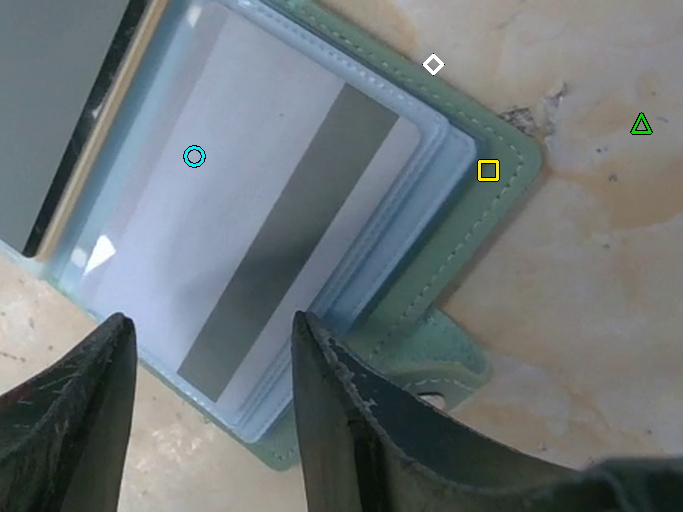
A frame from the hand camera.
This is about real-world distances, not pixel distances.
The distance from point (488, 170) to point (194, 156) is 63 mm.
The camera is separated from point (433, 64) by 139 mm.
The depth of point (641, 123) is 133 mm.
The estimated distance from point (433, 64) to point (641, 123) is 40 mm.
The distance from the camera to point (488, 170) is 139 mm.
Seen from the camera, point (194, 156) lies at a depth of 146 mm.
